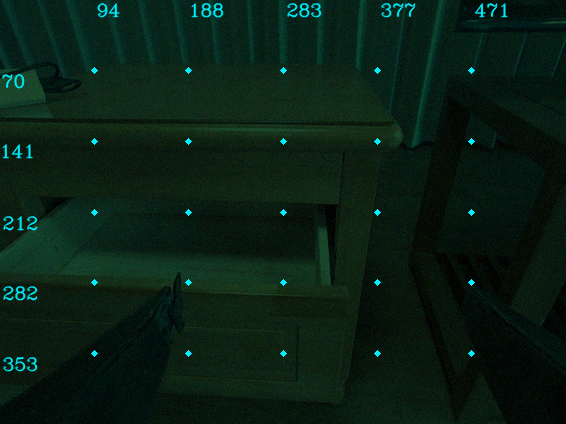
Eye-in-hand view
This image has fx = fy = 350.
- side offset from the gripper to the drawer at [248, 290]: left: 35 mm
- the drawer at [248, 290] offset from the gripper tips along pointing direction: 133 mm
